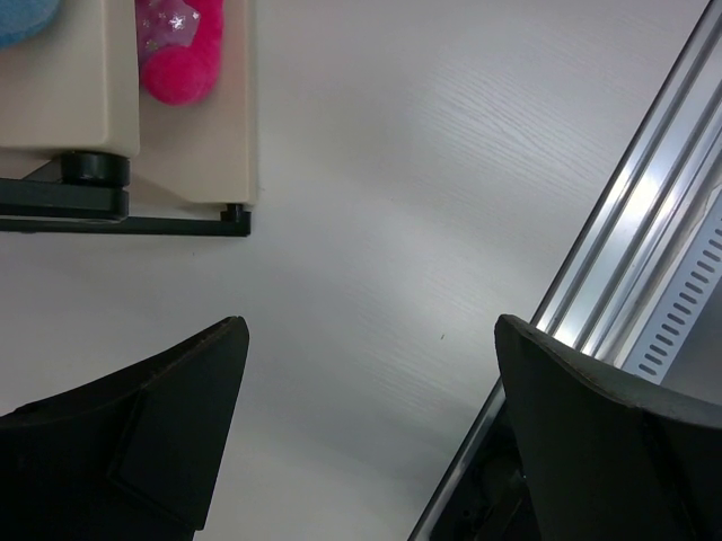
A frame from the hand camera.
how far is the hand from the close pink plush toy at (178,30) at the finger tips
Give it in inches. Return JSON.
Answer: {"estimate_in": 11.1}
